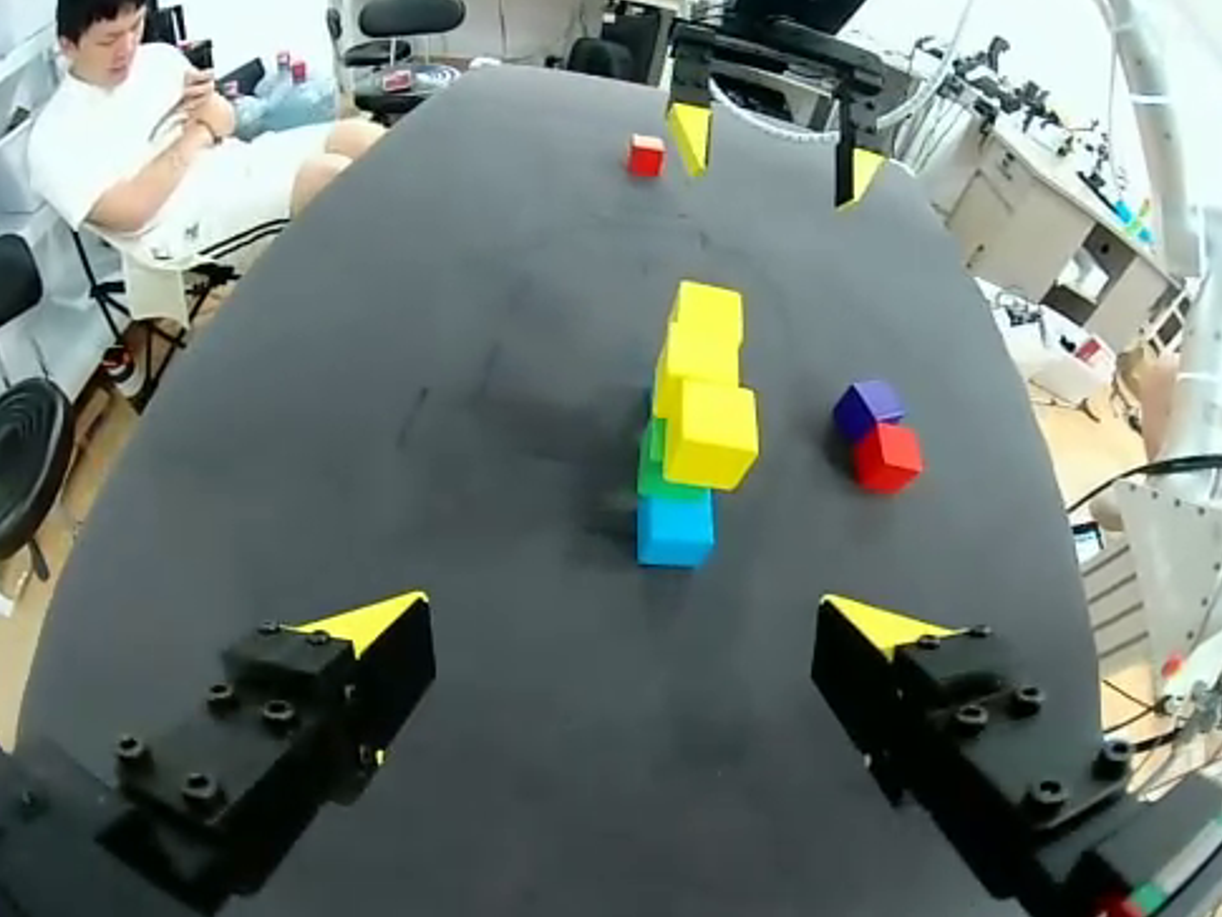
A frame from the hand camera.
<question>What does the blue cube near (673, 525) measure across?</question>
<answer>~3.4cm.</answer>
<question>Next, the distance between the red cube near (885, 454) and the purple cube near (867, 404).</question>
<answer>~3.7cm.</answer>
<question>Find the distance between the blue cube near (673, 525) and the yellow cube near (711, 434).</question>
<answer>~6.0cm.</answer>
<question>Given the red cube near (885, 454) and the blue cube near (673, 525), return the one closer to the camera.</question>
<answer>The blue cube.</answer>
